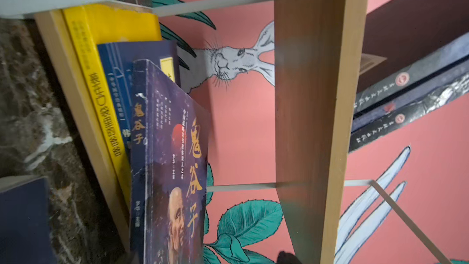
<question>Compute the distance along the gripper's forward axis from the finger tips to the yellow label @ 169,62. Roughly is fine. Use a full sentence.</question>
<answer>The fingertips would draw level with the yellow label @ 169,62 after a forward move of 185 mm.</answer>
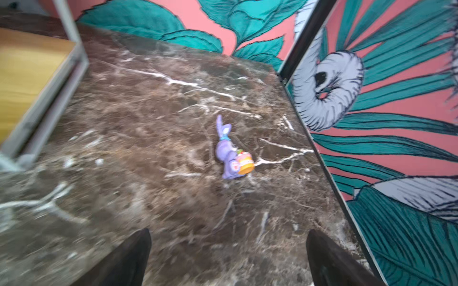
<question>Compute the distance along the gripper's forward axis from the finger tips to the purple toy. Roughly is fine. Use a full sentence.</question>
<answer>The fingertips would draw level with the purple toy after a forward move of 129 mm.</answer>
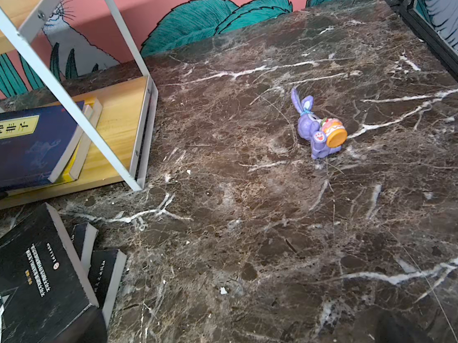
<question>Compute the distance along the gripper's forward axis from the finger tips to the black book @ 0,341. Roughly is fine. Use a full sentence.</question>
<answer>The fingertips would draw level with the black book @ 0,341 after a forward move of 98 mm.</answer>
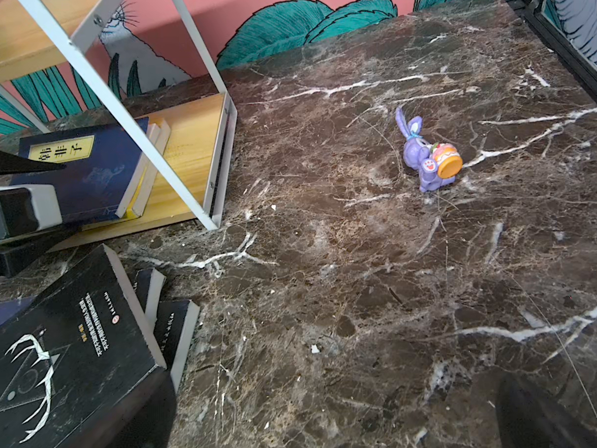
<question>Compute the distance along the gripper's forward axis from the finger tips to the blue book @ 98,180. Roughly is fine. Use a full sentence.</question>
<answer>The fingertips would draw level with the blue book @ 98,180 after a forward move of 281 mm.</answer>
